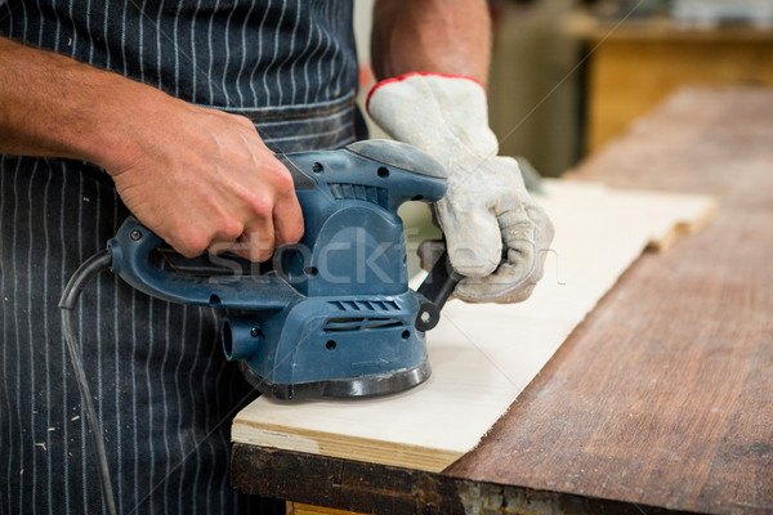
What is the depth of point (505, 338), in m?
1.33
